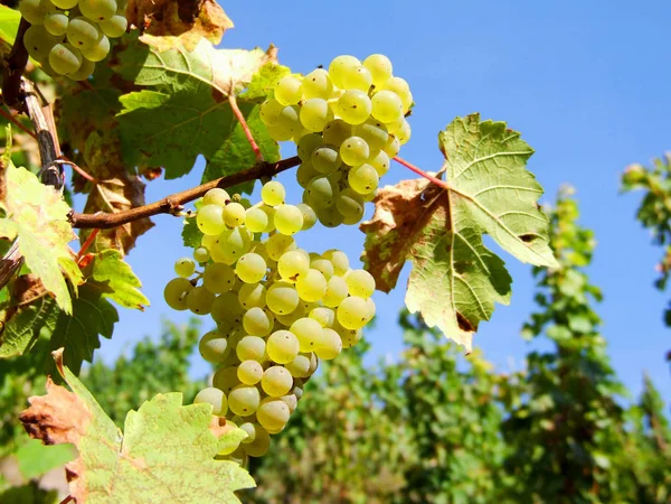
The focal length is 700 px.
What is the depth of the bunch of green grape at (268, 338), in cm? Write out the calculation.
Edges: (369, 273), (220, 454)
Actual span: about 10.0 cm
Span in the image = sqrt((369 - 220)^2 + (454 - 273)^2) = 234 px
Depth = focal length * actual span / span in the image = 700 * 10.0 / 234 = 29.9 cm
